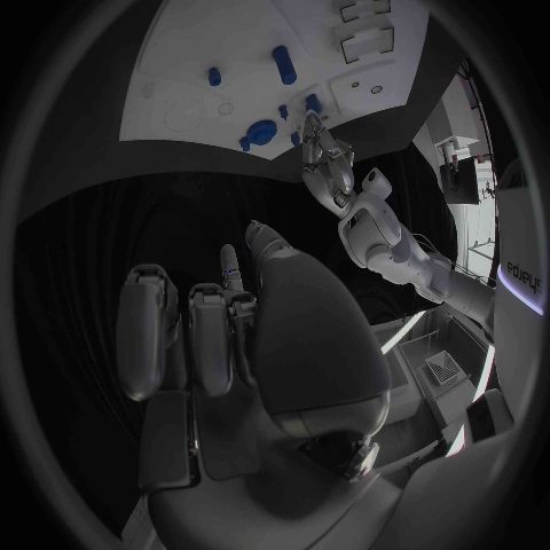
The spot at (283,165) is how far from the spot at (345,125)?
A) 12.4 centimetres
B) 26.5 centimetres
B
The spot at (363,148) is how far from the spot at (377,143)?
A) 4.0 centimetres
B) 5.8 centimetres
B
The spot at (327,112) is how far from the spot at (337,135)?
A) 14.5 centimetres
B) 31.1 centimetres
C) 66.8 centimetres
A
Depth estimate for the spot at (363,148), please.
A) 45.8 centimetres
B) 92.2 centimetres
A
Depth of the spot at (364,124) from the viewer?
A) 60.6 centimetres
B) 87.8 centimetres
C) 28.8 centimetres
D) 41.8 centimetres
C
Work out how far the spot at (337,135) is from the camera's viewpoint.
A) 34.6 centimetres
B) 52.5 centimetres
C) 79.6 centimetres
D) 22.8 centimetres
A
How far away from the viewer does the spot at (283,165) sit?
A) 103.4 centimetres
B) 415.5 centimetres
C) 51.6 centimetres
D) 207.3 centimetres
C
